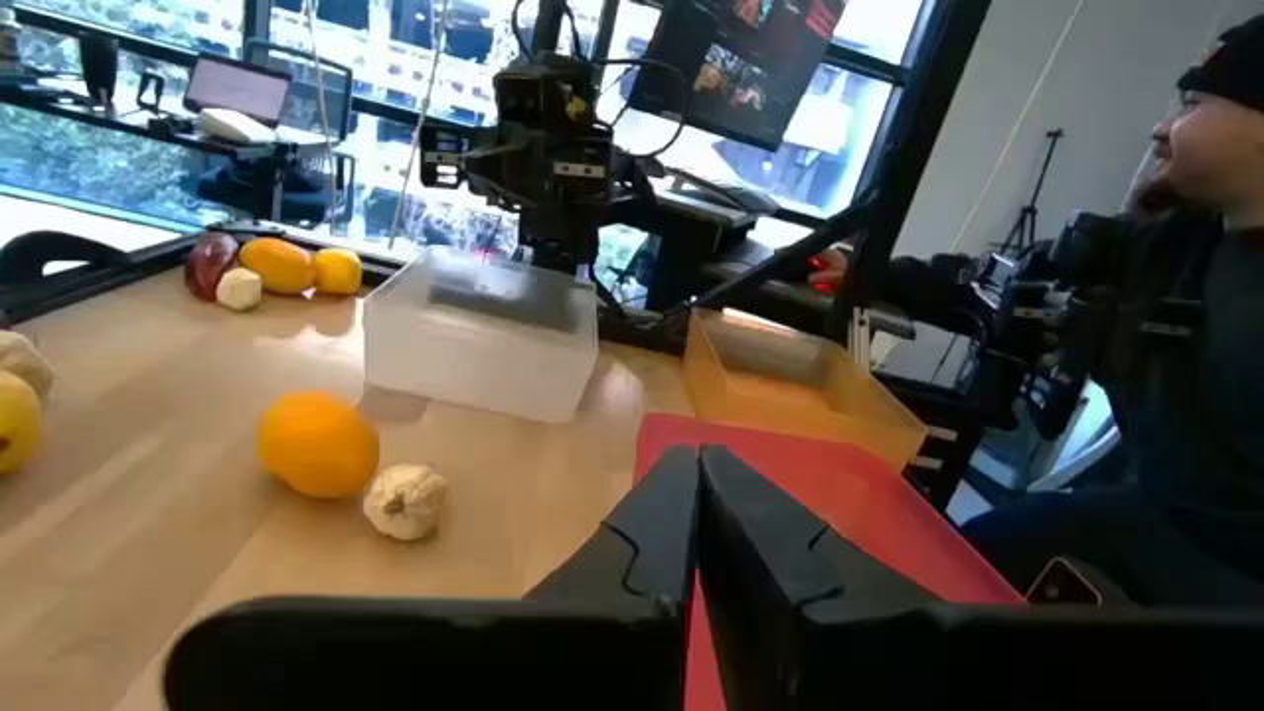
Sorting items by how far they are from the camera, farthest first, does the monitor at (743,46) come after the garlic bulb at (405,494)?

no

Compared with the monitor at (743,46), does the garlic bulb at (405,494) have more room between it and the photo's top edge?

yes

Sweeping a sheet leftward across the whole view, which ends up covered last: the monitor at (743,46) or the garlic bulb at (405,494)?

the garlic bulb

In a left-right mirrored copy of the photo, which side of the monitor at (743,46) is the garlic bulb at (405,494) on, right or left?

right

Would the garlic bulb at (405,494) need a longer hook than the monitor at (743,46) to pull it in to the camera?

no

